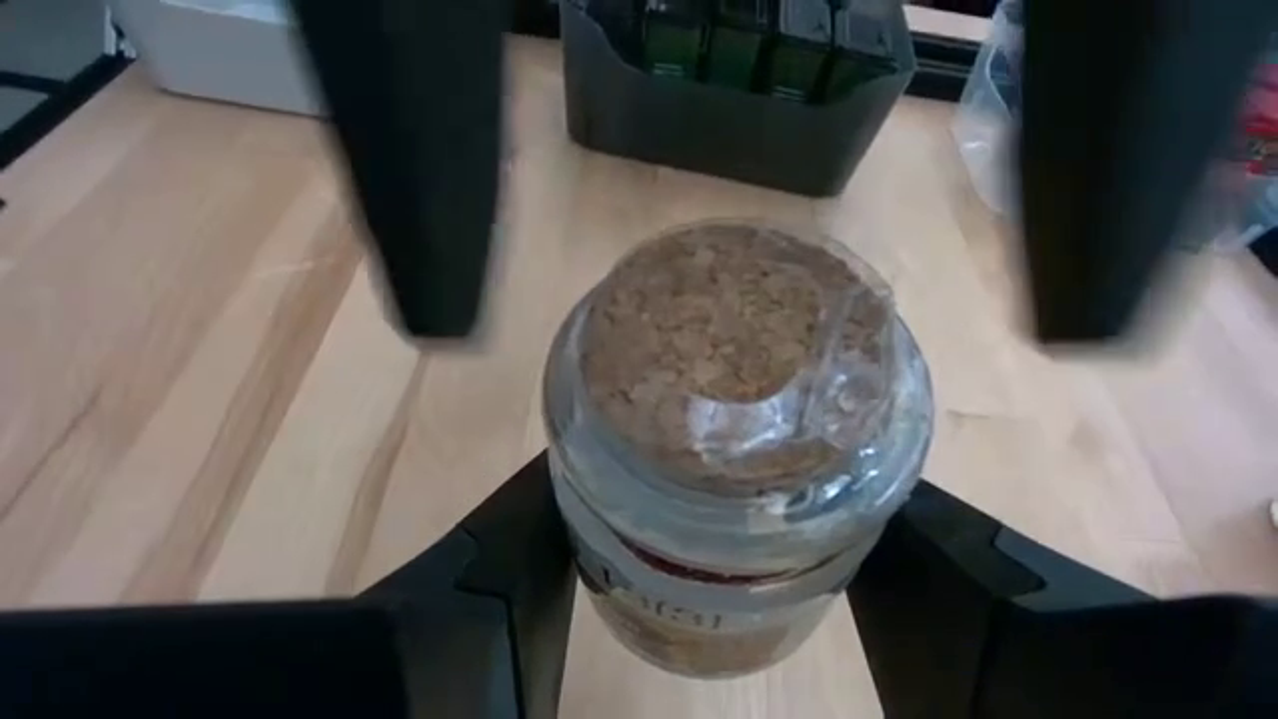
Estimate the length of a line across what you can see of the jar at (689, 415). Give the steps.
Physical size ≈ 3.7 cm
Opposite edges: (562, 327), (873, 542)
Apparent size = √((873 - 562)² + (542 - 327)²) = 378 px
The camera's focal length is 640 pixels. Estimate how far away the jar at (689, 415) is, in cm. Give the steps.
Depth = focal length × physical size / apparent size = 640 × 3.7 / 378 = 6.3 cm
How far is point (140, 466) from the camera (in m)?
0.229
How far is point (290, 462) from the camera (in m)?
0.238
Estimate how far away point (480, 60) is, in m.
0.060
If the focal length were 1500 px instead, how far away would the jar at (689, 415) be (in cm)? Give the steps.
Depth = focal length × physical size / apparent size = 1500 × 3.7 / 378 = 14.7 cm
